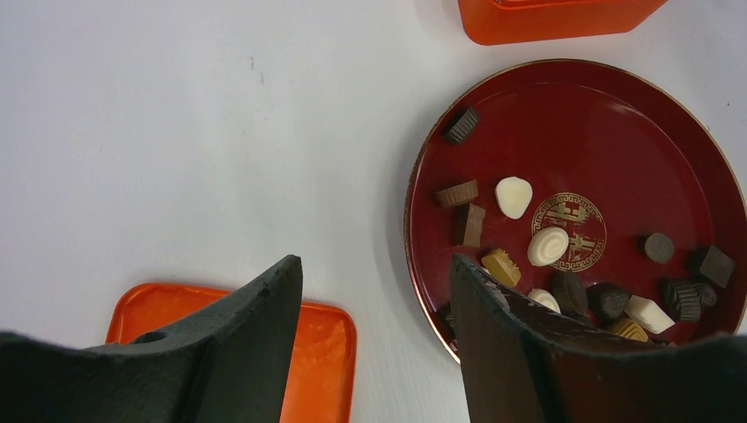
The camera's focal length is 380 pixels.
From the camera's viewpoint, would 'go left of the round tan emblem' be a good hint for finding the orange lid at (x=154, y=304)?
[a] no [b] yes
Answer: b
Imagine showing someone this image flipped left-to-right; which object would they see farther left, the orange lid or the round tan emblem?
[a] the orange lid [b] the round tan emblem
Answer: b
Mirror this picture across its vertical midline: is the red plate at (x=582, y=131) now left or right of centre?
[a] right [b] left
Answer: b
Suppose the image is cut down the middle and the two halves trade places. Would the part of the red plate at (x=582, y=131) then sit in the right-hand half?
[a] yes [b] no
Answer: b
